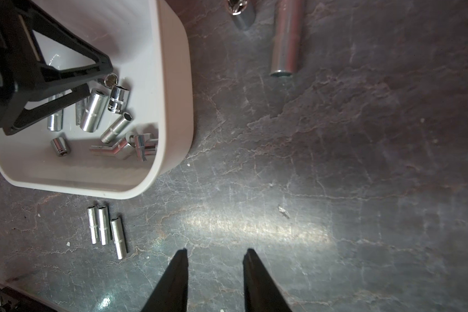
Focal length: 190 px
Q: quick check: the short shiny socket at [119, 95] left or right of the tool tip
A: Left
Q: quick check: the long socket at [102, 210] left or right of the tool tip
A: Left
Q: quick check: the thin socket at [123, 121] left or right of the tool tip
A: Left
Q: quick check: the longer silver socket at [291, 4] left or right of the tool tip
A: Right
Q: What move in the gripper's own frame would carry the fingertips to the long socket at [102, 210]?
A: 14.5 centimeters to the left, then 8.0 centimeters down, then 12.4 centimeters forward
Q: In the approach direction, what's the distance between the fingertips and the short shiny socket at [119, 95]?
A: ~14.4 centimeters
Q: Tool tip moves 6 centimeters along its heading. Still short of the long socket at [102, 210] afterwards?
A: Yep
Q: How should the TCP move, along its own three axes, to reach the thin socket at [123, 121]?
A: 10.2 centimeters to the left, then 2.6 centimeters up, then 13.9 centimeters forward
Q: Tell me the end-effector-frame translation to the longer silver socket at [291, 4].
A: 5.2 centimeters to the right, then 11.7 centimeters up, then 9.3 centimeters forward
